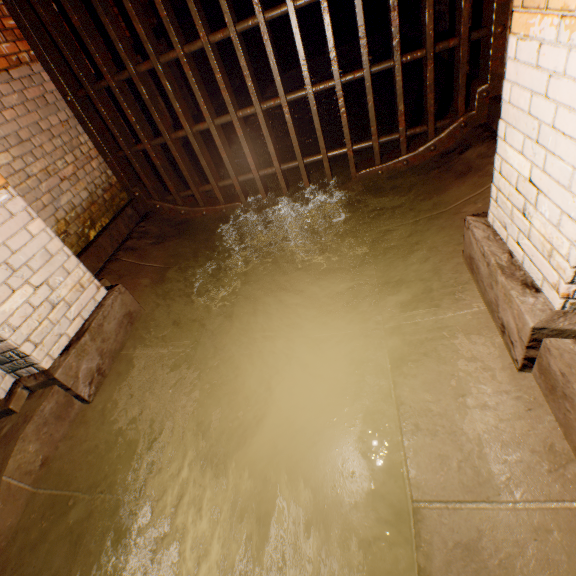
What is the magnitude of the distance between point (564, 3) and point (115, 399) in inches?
131

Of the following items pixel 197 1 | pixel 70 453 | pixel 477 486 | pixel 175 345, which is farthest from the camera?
pixel 197 1

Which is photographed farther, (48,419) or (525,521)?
(48,419)

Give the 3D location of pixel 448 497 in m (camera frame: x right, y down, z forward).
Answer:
(0.75, 0.98, 1.49)

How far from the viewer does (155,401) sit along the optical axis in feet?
8.04

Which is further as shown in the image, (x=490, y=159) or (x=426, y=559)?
(x=490, y=159)

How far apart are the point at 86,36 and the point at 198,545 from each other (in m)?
4.59

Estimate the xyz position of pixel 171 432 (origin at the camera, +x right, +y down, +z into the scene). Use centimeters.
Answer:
(-87, 108, 236)

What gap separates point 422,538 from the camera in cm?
141

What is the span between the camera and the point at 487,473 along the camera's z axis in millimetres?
1501

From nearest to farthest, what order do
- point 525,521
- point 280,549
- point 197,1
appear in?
1. point 525,521
2. point 280,549
3. point 197,1

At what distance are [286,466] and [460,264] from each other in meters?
1.92

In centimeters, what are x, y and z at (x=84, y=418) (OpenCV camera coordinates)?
(-158, 101, 246)

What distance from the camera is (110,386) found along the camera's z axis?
104 inches

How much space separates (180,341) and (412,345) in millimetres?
1952

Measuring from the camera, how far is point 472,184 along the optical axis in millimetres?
2984

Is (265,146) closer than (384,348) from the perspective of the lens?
No

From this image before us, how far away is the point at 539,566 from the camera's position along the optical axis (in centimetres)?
123

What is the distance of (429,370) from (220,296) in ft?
7.21

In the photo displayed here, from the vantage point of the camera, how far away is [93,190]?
3.92 m

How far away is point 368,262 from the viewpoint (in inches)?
122

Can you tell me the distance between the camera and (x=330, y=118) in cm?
694

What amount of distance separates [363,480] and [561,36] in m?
2.15
